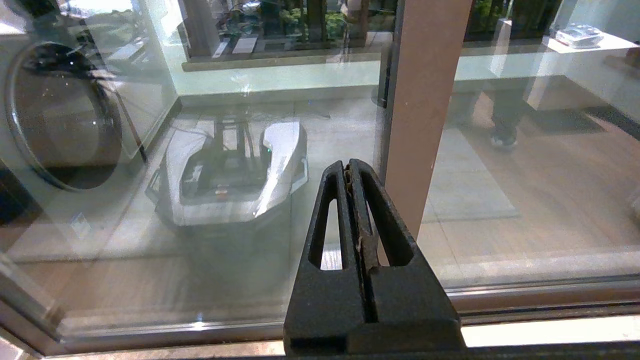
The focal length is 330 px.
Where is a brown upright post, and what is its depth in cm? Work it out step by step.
Pixel: (425, 100)
Endpoints: (386, 106), (445, 119)
Size in pixels = √((445 - 386)² + (119 - 106)²) = 60 px
Actual size ≈ 10.0 cm
Depth = focal length · actual size / size in pixels = 330 · 10.0 / 60 = 55.0 cm
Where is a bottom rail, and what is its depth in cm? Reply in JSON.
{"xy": [525, 294], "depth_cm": 120.5}
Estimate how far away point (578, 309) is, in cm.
130.1
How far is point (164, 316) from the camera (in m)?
1.12
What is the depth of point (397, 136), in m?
0.56
